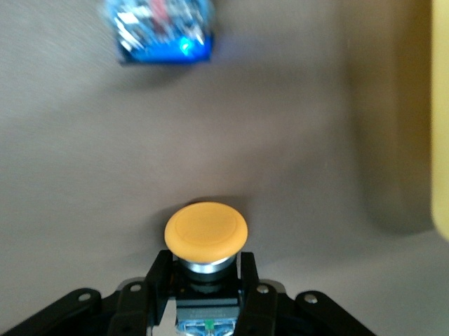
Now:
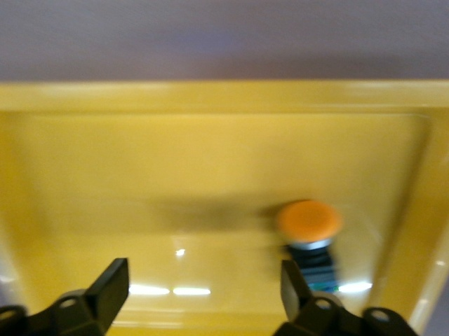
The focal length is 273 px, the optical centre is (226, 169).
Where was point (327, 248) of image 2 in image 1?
moved
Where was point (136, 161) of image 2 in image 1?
out of view
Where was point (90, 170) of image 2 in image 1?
out of view
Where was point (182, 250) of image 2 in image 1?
out of view
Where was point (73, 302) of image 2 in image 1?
on the gripper
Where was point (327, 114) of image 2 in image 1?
out of view
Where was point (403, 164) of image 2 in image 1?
out of view
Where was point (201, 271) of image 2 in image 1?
out of view
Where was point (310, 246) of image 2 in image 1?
moved
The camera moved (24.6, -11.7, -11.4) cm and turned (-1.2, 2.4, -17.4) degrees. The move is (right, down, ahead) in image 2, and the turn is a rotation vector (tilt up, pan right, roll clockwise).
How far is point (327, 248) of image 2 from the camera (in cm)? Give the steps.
In image 1: it moved, so can't triangulate
Depth by eye ~ 19.1 cm
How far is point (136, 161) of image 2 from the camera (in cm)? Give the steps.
In image 1: out of view, so can't triangulate
Depth by eye ~ 19.8 cm
